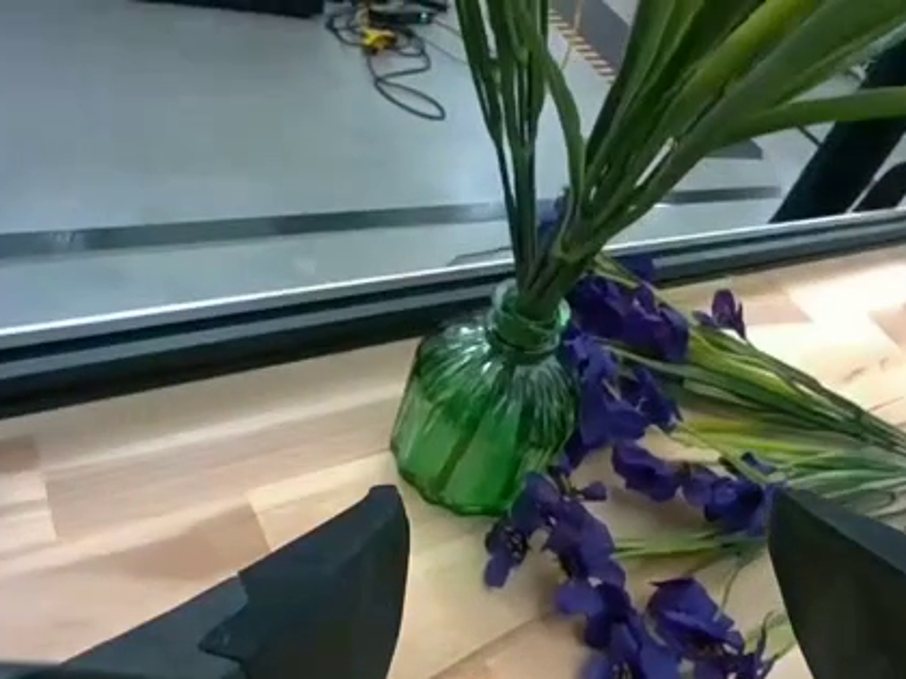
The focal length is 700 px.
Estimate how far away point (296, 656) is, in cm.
6.7
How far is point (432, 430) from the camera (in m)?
0.24
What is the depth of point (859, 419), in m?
0.36
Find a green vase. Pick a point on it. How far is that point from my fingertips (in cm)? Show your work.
Where the fingertips would meet: pixel (595, 517), depth ≈ 11.0 cm
Green vase: pixel (488, 406), depth ≈ 23.1 cm
Forward = object depth - fingertip depth = 23.1 - 11.0 = 12.1 cm
Right of the fingertips ≈ -2.4 cm
Down from the fingertips ≈ -1.5 cm
Distance = √(forward² + right² + down²) = √(12.1² + (-2.4)² + (-1.5)²) = 12.4 cm
